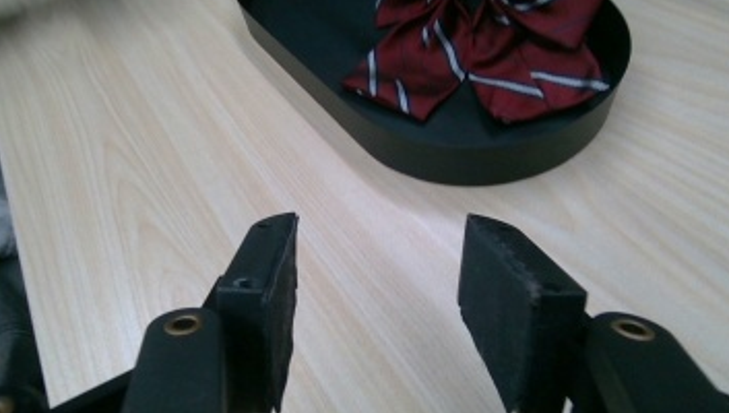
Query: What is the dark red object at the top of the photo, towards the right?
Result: A striped bow tie
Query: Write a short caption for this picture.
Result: An open black gripper faces a red striped bow in a black tray on a pale wooden table.
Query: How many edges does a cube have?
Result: Twelve
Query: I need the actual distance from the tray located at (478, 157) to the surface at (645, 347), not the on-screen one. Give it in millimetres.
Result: 154 millimeters
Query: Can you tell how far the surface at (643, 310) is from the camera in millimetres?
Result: 183 millimeters
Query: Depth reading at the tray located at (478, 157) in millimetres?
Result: 211 millimeters
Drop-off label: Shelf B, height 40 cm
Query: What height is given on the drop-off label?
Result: The label gives a height of 40 cm.
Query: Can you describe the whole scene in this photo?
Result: A dark red bow with pale stripes lies in a black, round-ended tray on a light wood-grain table. Two black gripper fingers reach in from the bottom of the view, with nothing held between them.
